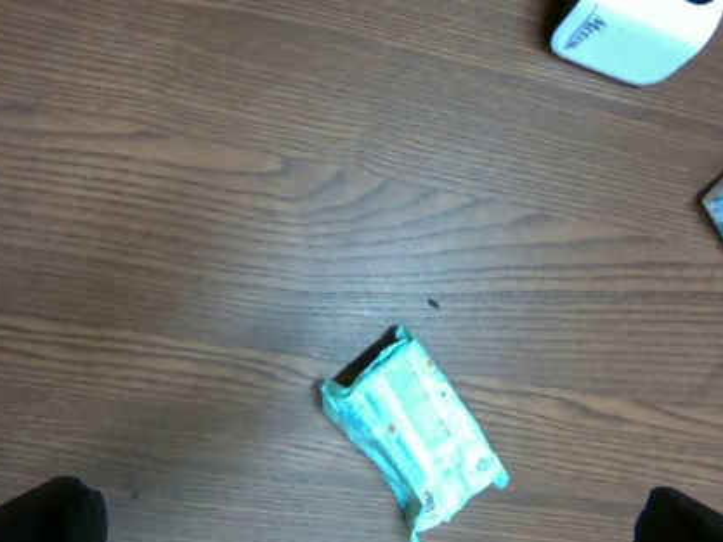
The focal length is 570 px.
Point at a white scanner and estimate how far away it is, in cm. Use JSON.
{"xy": [631, 40], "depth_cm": 35.8}
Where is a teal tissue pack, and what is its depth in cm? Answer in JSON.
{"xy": [392, 404], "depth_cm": 33.7}
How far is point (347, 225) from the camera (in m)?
0.363
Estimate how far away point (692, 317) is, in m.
0.413
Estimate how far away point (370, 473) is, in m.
0.364
